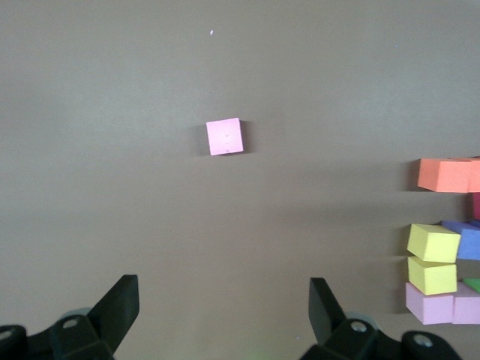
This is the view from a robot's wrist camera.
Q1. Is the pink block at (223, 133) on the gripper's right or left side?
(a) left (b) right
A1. (a)

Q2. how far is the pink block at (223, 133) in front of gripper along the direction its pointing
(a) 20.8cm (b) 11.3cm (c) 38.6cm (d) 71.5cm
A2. (c)

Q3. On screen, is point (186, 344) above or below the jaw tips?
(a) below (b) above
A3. (a)

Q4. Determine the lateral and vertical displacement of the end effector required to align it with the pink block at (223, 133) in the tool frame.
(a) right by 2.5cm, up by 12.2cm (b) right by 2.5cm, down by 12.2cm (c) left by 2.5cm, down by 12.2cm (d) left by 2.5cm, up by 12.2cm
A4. (d)

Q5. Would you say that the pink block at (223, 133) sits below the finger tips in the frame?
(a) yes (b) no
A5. (b)

